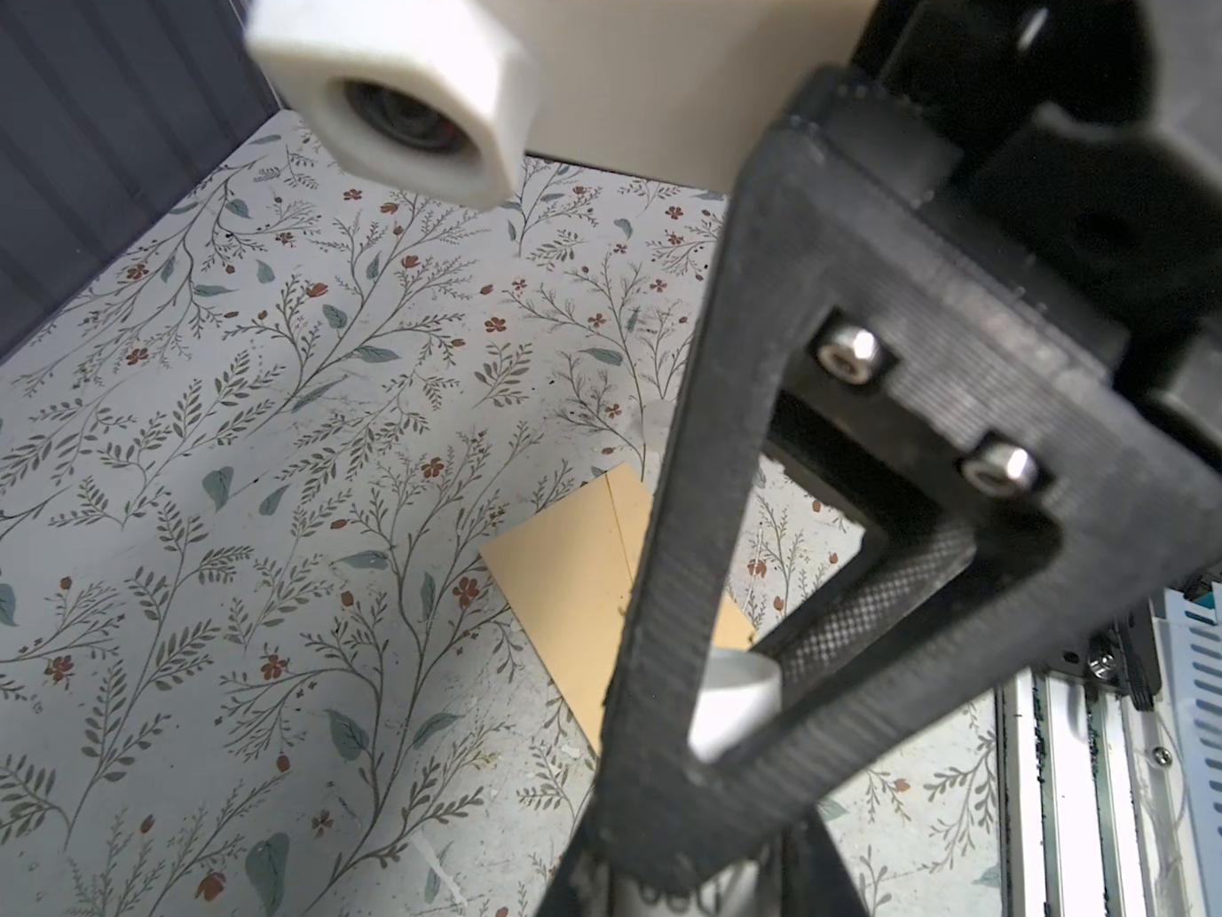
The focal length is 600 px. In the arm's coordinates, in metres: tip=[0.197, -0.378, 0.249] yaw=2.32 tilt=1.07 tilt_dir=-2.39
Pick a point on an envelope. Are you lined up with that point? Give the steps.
Envelope: at (563, 564)
Going straight down, the gripper lands at: (691, 827)
Error right in the image: about -0.076 m
Error up in the image: about 0.159 m
Image right, in the arm's axes = (cos(yaw), sin(yaw)) = (cos(2.32), sin(2.32)) = (-0.681, 0.732)
Image up, in the arm's axes = (-sin(yaw), cos(yaw)) = (-0.732, -0.681)
Move = error right * image right + error up * image up = -0.076 * (-0.681, 0.732) + 0.159 * (-0.732, -0.681) = (-0.065, -0.164) m
Target = tip + move = (0.197, -0.378) + (-0.065, -0.164) = (0.132, -0.542) m
Length of the move = sqrt((-0.065)^2 + (-0.164)^2) = 0.176 m
Lined up (within 0.02 m)? 0.176 >= 0.02, so no
